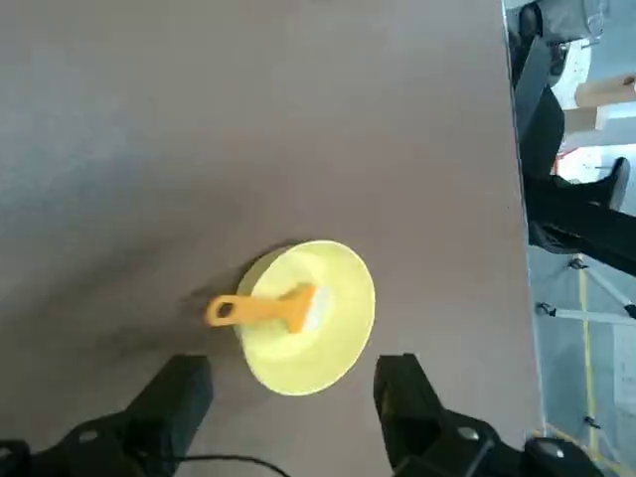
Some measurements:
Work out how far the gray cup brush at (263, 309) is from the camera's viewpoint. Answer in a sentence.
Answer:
The gray cup brush at (263, 309) lies at roughly 27 cm from the camera.
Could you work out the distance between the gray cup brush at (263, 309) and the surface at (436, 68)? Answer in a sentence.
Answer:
The segment joining the gray cup brush at (263, 309) and the surface at (436, 68) has a length of 31 cm.
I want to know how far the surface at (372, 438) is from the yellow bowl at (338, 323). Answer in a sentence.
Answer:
From the surface at (372, 438) to the yellow bowl at (338, 323) it is 16 cm.
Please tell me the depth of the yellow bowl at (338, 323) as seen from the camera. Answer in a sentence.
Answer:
The estimated depth of the yellow bowl at (338, 323) from the camera is 33 cm.
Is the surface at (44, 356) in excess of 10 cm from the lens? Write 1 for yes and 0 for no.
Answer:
1
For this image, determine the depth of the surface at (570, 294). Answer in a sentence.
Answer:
The range from the camera to the surface at (570, 294) is 233 cm.
